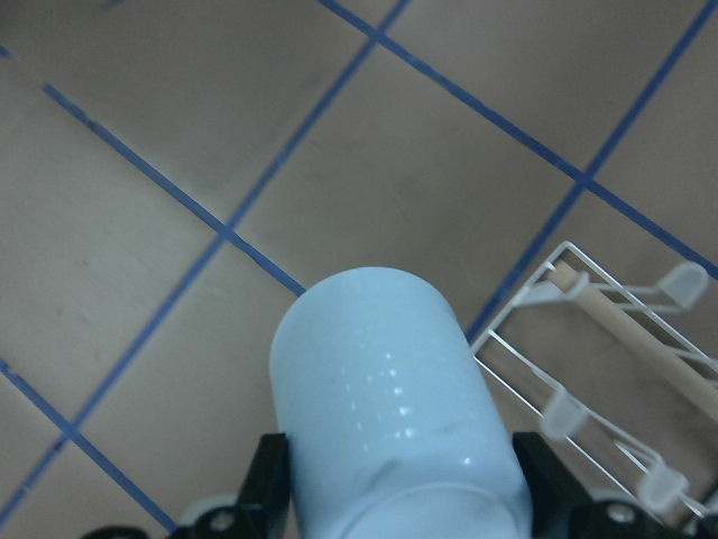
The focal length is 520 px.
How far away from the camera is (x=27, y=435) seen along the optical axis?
19.70 inches

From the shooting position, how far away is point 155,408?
489 millimetres

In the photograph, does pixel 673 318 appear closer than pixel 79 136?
Yes

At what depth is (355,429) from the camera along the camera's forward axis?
131 millimetres

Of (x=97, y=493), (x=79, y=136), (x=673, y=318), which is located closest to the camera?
(x=673, y=318)

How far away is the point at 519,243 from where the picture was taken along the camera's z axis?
0.470 m

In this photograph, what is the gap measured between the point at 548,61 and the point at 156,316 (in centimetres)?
44.0

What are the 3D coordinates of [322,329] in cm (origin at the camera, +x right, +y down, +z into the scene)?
(-1.2, 1.9, 16.3)

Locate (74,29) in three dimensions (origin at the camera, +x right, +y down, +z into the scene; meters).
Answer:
(-0.299, -0.250, 0.541)

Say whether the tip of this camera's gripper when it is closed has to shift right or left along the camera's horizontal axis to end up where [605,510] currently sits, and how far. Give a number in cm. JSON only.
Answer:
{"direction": "right", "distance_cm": 3.9}

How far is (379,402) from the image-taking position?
135mm

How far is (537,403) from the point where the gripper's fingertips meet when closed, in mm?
330

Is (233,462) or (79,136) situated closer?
(233,462)

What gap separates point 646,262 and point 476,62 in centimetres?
23.9

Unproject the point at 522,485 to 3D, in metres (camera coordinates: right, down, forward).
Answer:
(0.041, 0.055, 0.133)

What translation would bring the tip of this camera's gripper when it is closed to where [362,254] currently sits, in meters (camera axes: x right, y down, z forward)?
(-0.010, -0.072, 0.324)

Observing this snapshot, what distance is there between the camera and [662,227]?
1.505 feet

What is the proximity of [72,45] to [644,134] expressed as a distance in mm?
571

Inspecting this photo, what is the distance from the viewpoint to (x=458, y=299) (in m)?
0.471

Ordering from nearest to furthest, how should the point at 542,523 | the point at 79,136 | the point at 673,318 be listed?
the point at 542,523 < the point at 673,318 < the point at 79,136

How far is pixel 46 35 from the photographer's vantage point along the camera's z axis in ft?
1.785

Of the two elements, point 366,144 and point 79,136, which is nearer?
point 366,144

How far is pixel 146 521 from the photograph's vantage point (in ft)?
1.570

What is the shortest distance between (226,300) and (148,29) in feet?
0.955

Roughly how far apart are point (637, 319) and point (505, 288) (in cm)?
11.5

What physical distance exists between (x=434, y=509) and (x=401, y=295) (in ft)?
0.218

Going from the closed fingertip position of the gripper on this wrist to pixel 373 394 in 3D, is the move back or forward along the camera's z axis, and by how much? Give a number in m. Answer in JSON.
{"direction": "back", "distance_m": 0.023}
